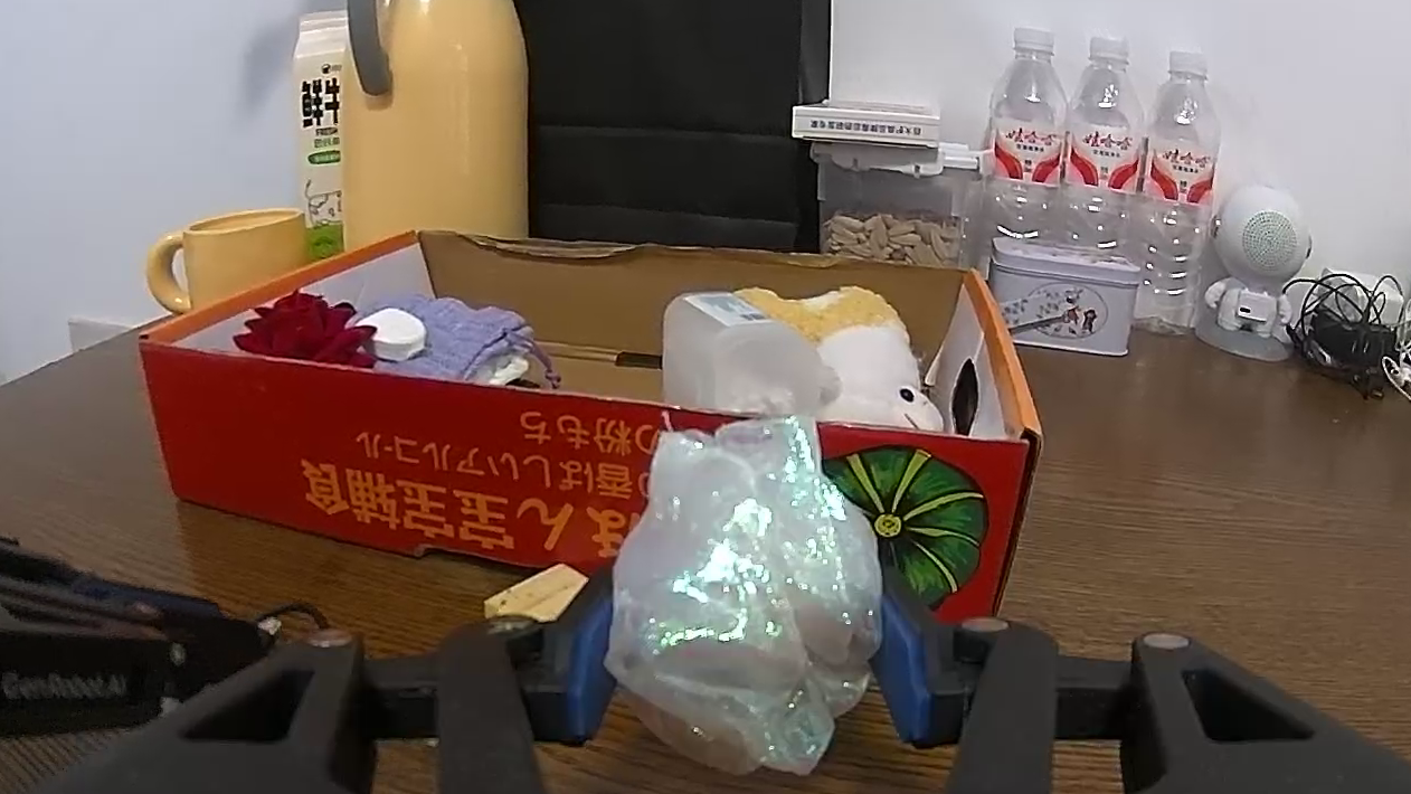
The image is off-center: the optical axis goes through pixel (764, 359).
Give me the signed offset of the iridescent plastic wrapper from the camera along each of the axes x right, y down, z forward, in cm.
(0.0, 2.7, 11.8)
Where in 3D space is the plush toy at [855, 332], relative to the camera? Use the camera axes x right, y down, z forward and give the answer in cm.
(4.7, -2.6, 37.1)
